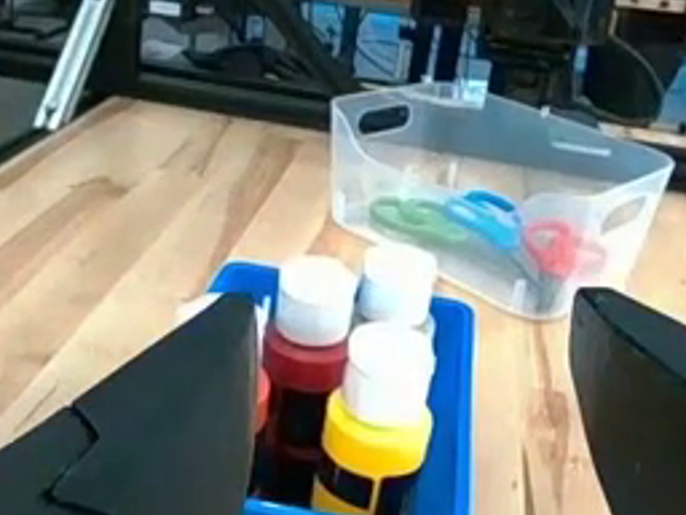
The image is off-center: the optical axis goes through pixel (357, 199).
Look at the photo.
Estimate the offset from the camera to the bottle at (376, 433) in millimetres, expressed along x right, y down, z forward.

(7, 74, 265)

